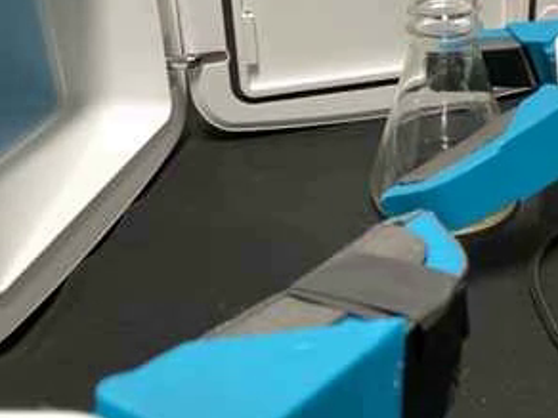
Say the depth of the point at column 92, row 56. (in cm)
40.7 cm.
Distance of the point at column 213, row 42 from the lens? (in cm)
41.8 cm.
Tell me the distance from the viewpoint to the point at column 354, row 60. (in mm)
446 mm.
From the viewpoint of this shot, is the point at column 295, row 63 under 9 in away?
No.
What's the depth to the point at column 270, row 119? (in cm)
42.6 cm.
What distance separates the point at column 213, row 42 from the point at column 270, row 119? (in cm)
4.7 cm.
